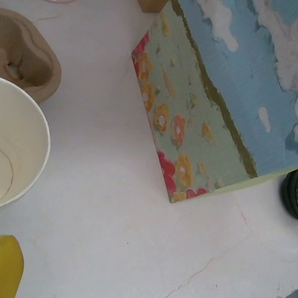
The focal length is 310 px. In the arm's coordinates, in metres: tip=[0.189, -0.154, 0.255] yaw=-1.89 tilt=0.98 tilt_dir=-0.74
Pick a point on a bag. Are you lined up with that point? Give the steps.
Bag: pixel (293, 83)
Going straight down, the gripper lands at: (40, 264)
Gap right in the image ≈ 0.106 m
Gap up in the image ≈ 0.108 m
Image right, in the arm's axes = (cos(yaw), sin(yaw)) = (cos(-1.89), sin(-1.89)) = (-0.314, -0.949)
Image up, in the arm's axes = (-sin(yaw), cos(yaw)) = (0.949, -0.314)
Move = gap right × image right + gap up × image up = 0.106 × (-0.314, -0.949) + 0.108 × (0.949, -0.314) = (0.069, -0.135) m
Goal = tip + move = (0.189, -0.154) + (0.069, -0.135) = (0.258, -0.289) m
Length of the move = √(0.069² + (-0.135)²) = 0.152 m
Lined up (within 0.02 m)? 0.152 ≥ 0.02, so no
